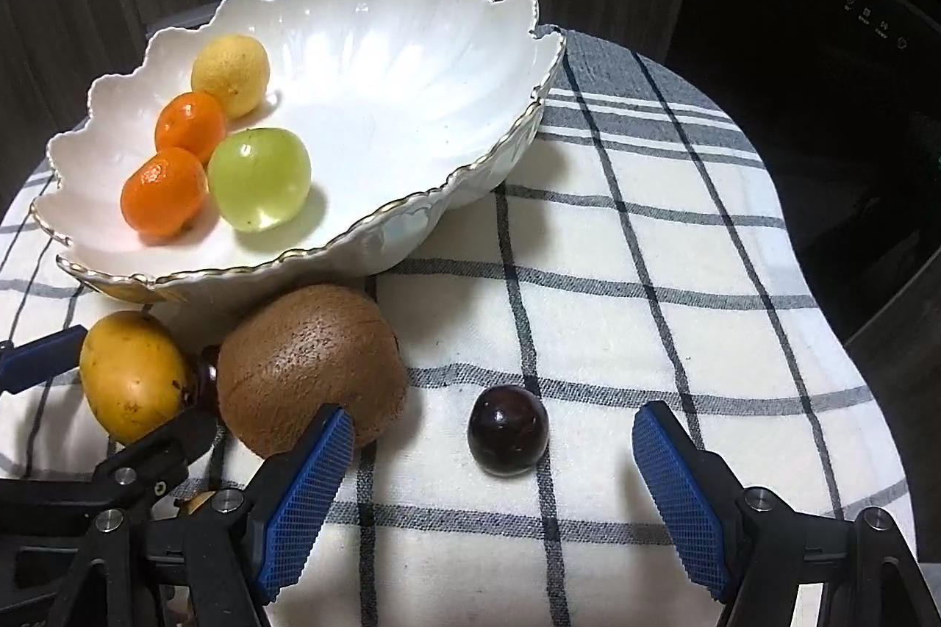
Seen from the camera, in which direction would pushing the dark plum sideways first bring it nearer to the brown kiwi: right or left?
Left
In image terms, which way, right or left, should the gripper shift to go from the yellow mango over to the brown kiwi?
Right
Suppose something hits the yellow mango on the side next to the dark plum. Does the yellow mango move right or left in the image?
Left
